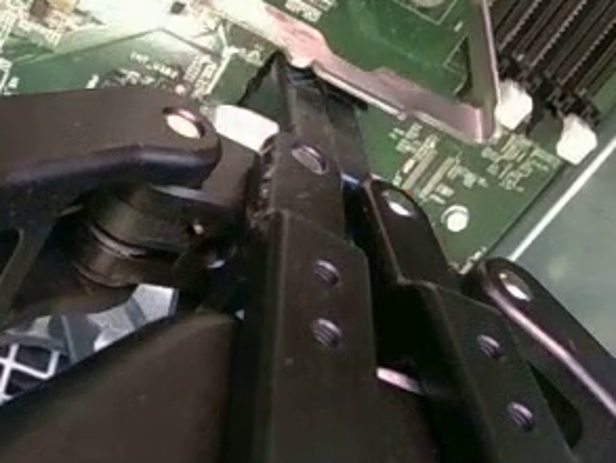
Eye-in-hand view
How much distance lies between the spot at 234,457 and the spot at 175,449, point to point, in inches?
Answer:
0.2in
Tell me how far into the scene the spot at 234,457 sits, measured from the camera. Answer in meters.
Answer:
0.069m
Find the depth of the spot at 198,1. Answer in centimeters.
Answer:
19.9cm
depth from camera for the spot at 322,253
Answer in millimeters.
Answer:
97mm
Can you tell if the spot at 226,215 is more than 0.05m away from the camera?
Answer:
yes
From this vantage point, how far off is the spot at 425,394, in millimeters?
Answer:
95mm
